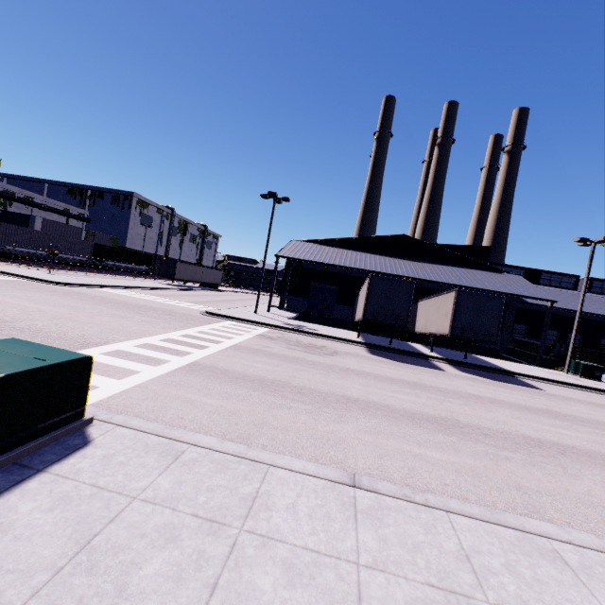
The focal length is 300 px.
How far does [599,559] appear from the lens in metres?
3.74

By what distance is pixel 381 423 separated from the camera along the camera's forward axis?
7500mm

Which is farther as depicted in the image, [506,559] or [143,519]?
[506,559]

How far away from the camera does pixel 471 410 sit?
9852 mm

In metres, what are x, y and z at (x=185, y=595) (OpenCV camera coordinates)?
(-0.96, 2.40, 2.48)

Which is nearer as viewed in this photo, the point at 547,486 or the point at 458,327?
the point at 547,486

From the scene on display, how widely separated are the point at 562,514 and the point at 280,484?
4.81 m

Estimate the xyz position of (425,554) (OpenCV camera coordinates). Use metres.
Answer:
(1.36, 2.78, 3.34)

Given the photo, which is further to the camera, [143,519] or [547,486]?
[547,486]

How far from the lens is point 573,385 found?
17969mm

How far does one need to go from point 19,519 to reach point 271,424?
4058 mm

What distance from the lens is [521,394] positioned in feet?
44.7

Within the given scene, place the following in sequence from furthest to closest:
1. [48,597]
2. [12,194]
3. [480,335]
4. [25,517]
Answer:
[12,194]
[480,335]
[25,517]
[48,597]

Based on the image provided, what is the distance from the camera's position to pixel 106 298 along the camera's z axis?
68.0ft

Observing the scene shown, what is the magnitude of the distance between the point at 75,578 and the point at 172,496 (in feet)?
3.65

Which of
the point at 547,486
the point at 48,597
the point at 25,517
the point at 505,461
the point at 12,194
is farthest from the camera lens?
the point at 12,194

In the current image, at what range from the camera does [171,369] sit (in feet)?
28.6

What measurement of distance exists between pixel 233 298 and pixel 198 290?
618 centimetres

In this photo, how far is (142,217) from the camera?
208 feet

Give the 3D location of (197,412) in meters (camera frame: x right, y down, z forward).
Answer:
(-2.20, 2.30, 6.30)

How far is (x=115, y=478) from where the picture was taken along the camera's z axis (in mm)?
3645

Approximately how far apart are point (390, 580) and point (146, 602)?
7.17ft

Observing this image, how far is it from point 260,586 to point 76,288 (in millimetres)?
26490
